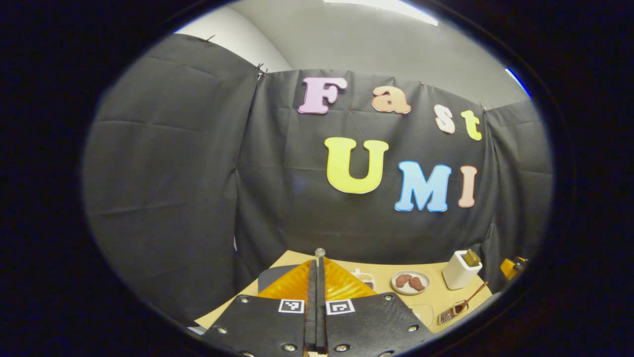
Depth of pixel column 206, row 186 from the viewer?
68.9 centimeters.
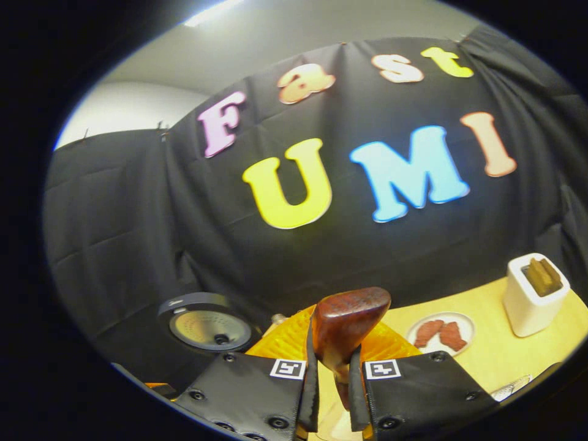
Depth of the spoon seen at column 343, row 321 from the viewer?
6.8 centimeters.
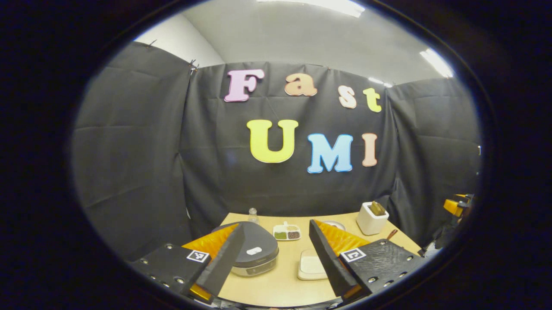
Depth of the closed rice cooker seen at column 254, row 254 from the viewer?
34.3 centimeters.
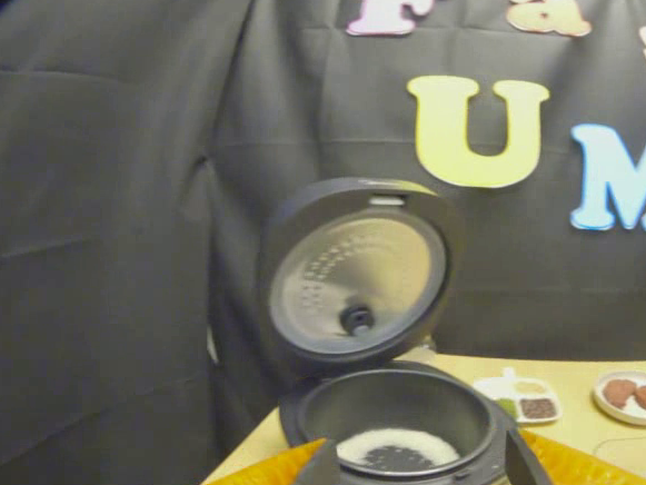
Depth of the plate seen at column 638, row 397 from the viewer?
41.9 centimeters.
